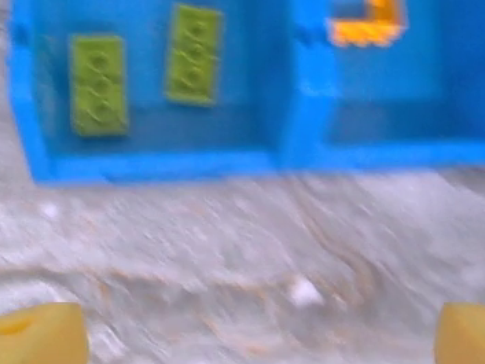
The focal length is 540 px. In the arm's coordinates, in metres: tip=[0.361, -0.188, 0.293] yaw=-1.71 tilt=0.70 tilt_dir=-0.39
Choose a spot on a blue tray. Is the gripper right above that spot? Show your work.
Blue tray: pixel (165, 161)
Going straight down, the gripper lands at: (174, 275)
Error right in the image ≈ -0.010 m
Error up in the image ≈ 0.066 m
Image right, in the arm's axes = (cos(yaw), sin(yaw)) = (cos(-1.71), sin(-1.71)) = (-0.139, -0.990)
Image up, in the arm's axes = (-sin(yaw), cos(yaw)) = (0.990, -0.139)
Move = error right · image right + error up · image up = -0.010 · (-0.139, -0.990) + 0.066 · (0.990, -0.139) = (0.067, 0.001) m
Target = tip + move = (0.361, -0.188) + (0.067, 0.001) = (0.428, -0.187) m
Length of the move = √(0.067² + 0.001²) = 0.067 m
Lined up (within 0.02 m)? 0.067 ≥ 0.02, so no
